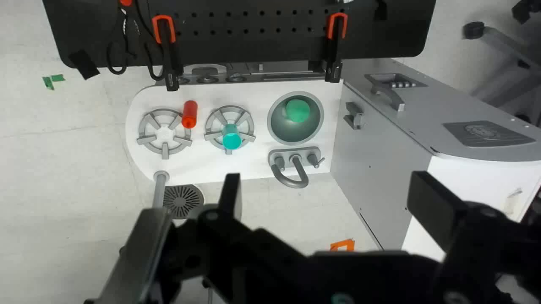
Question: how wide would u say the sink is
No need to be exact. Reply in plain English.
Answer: To fit around the sink, the fingers should spread 7 inches.

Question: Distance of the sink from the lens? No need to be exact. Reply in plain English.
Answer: From the lens, the sink is about 36 inches away.

